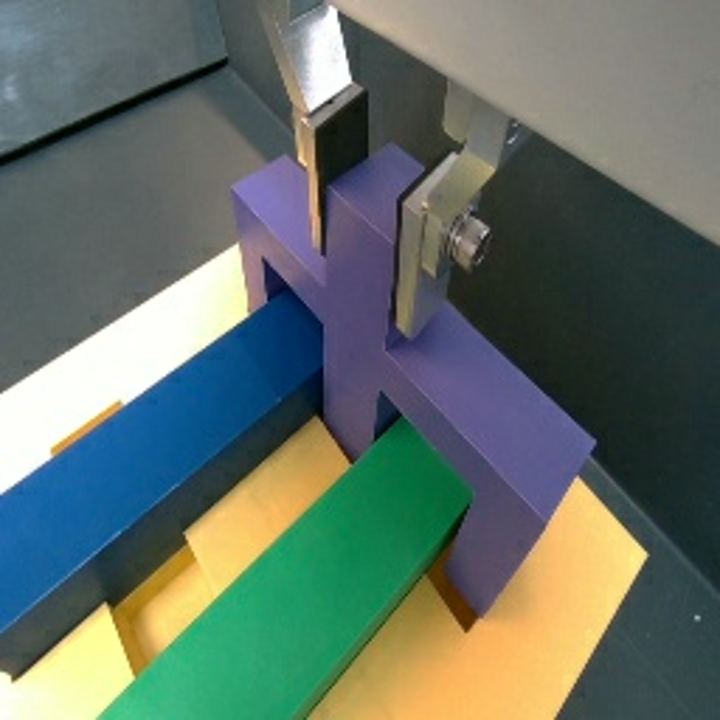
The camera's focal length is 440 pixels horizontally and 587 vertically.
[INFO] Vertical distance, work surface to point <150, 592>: 3.5 cm
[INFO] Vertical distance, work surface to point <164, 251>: 0.0 cm
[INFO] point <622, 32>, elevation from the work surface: 21.1 cm
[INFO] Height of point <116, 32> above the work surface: 3.6 cm
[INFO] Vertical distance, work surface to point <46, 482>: 8.1 cm
